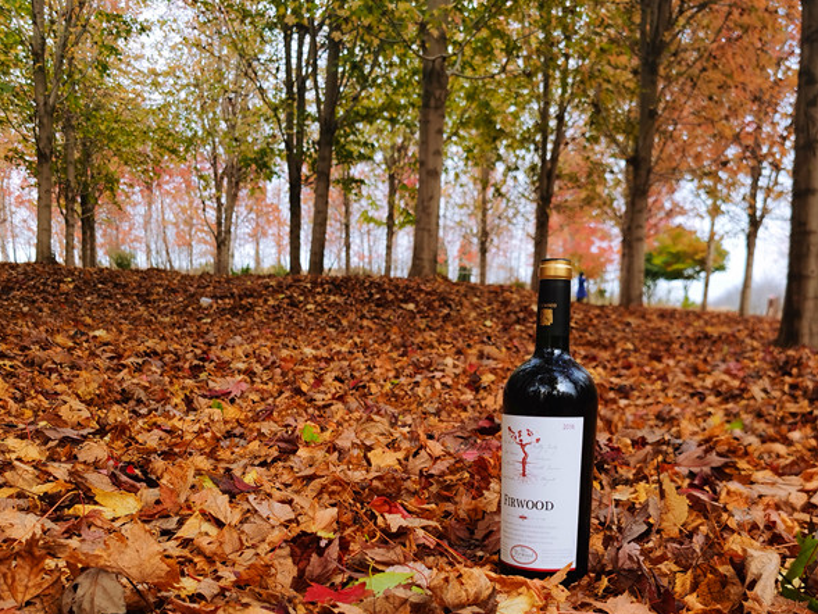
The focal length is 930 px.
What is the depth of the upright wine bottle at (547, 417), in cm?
85.0
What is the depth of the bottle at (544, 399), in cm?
85.0
